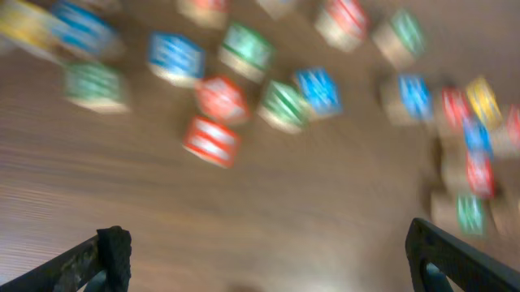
**Question:** If the yellow block located at (481, 94) were pushed directly away from the centre of the photo, which way would it move in the image, right or left?
1: left
2: right
**Answer:** 2

**Question:** To nudge the yellow block located at (481, 94) with the gripper, which way should the gripper head, left or right, from the camera's view?
1: left
2: right
**Answer:** 2

